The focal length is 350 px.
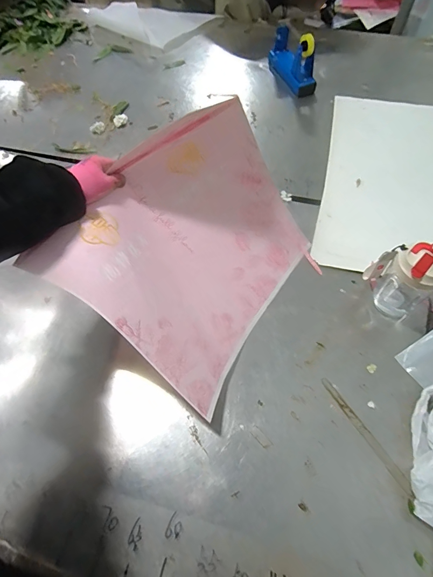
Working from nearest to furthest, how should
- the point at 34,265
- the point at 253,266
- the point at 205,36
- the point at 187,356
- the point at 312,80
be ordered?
the point at 34,265 < the point at 187,356 < the point at 253,266 < the point at 312,80 < the point at 205,36

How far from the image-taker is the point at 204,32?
1207 mm

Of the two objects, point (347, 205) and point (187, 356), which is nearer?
point (187, 356)

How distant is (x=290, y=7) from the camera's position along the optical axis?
130.2cm

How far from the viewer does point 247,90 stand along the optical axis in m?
1.064

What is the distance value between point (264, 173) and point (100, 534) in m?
0.659

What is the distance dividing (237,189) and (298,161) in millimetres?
345

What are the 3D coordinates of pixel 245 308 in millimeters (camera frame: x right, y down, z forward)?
(55, 39, 660)

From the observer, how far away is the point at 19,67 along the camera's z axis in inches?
44.09

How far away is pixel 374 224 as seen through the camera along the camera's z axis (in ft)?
2.632

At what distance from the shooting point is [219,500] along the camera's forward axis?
52.3 centimetres

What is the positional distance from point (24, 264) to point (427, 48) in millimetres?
1427

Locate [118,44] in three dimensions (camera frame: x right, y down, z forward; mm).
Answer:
(-334, -829, 1176)

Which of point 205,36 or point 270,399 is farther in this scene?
point 205,36

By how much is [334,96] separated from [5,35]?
44.99 inches

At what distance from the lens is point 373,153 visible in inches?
36.13

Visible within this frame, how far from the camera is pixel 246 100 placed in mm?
1036

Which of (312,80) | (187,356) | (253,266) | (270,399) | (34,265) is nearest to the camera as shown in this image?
(34,265)

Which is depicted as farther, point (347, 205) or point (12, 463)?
point (347, 205)

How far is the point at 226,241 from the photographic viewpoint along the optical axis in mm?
662

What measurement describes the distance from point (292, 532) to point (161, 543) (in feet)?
0.628

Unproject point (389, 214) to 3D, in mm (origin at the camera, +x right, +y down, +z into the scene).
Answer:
(406, -174, 811)

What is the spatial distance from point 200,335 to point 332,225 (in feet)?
1.417
